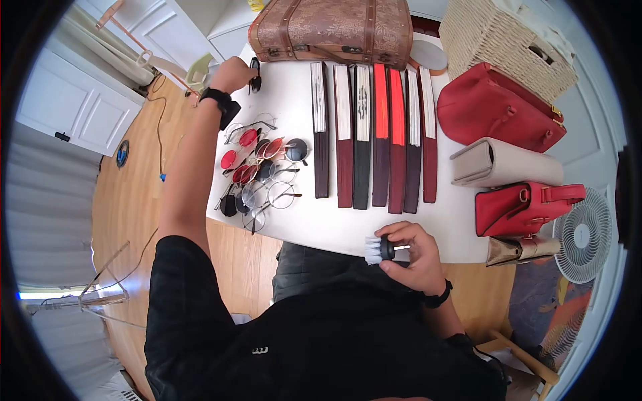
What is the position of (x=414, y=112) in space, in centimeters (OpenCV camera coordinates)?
(19.9, -17.8, 36.7)

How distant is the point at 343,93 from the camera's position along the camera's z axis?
0.395 meters

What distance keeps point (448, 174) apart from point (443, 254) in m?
0.160

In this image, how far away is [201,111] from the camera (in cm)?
29.5

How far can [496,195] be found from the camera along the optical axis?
28.3 centimetres

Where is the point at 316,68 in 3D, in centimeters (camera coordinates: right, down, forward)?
(-0.6, -30.1, 40.9)

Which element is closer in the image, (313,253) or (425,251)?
(425,251)

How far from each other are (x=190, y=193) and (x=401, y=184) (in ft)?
1.213

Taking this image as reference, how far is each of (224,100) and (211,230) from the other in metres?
1.031

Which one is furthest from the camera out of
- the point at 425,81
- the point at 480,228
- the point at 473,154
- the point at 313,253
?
the point at 313,253

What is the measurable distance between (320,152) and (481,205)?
0.352 meters

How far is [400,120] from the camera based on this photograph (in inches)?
14.63

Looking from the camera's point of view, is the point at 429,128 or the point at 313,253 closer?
the point at 429,128

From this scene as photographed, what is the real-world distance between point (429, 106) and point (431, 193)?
0.629ft

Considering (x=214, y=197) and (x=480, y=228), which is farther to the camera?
(x=214, y=197)

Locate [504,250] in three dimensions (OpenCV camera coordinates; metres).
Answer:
(0.369, 0.104, 0.272)

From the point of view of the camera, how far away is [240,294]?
1.092 metres

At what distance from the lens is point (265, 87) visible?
458mm

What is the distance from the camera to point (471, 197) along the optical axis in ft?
1.127

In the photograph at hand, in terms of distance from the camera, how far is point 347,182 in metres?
0.382

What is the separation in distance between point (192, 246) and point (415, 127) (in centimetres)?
45.1

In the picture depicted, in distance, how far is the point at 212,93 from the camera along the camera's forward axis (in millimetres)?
307

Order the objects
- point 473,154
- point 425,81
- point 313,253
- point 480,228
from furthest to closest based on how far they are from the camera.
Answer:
1. point 313,253
2. point 425,81
3. point 480,228
4. point 473,154
